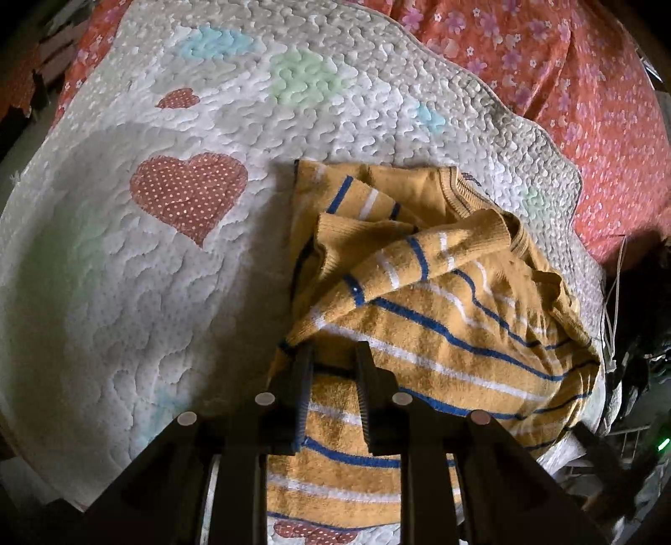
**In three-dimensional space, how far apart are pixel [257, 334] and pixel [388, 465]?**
~100mm

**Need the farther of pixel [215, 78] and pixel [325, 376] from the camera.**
Pixel [215, 78]

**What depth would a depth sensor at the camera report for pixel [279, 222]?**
~172mm

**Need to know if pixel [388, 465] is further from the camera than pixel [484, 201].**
No

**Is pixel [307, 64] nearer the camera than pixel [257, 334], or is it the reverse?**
Pixel [257, 334]

